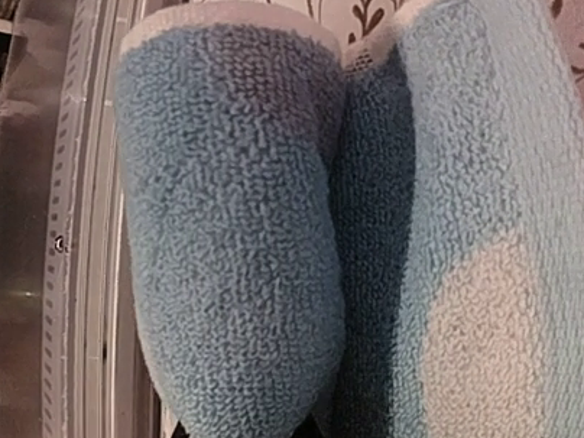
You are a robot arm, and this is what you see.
The distance from the camera to point <181, 106> is 3.0 in.
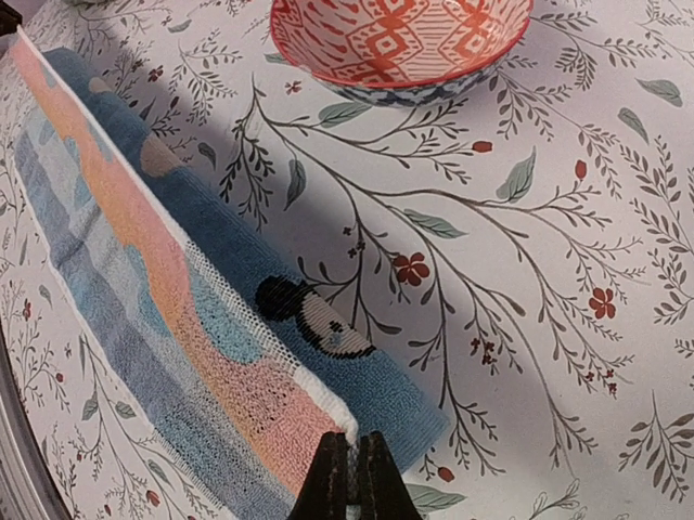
The distance from the camera to point <158, 180> is 7.6 in.
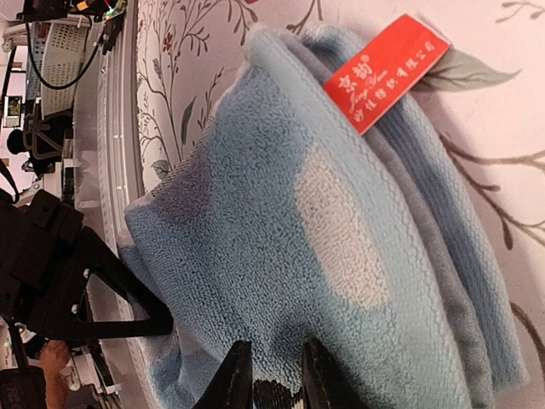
The distance from the camera to point <88, 197> is 17.1 in.
